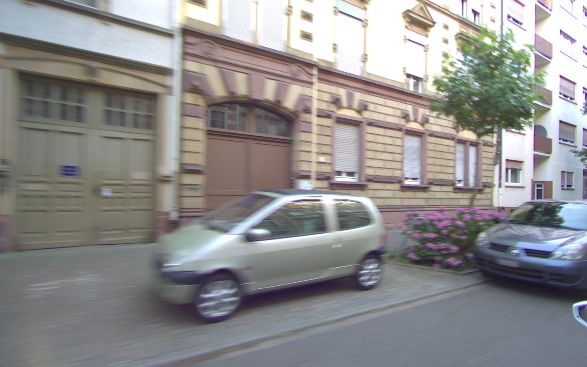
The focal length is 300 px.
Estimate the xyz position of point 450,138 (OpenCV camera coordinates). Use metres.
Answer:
(6.73, -1.98, 13.09)

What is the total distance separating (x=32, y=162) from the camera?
20.1 ft

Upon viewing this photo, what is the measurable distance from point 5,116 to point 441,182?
13710 millimetres

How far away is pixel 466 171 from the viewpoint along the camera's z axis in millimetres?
13863

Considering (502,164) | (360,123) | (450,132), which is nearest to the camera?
(360,123)

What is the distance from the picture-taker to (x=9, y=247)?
19.2ft

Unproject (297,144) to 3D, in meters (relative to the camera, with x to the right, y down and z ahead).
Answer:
(0.06, -1.18, 8.94)

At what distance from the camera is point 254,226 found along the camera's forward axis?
12.2ft

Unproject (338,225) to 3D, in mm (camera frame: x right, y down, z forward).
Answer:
(669, 593, 4704)

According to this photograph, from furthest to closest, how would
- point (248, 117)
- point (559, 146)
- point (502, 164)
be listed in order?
1. point (559, 146)
2. point (502, 164)
3. point (248, 117)

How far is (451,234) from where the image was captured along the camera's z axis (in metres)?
6.18

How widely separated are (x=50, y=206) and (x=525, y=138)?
20964 millimetres

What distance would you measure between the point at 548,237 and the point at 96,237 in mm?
8504

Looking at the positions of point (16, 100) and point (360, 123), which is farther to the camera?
point (360, 123)

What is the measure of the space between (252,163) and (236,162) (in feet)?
1.55

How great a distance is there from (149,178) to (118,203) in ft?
2.76

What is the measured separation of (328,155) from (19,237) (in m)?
7.77

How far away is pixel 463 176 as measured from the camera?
13753 millimetres

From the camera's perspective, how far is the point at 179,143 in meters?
7.22

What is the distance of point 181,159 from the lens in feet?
23.8

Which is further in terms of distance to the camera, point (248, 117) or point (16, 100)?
point (248, 117)

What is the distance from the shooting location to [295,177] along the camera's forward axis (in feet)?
29.5

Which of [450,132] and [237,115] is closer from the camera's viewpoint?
[237,115]
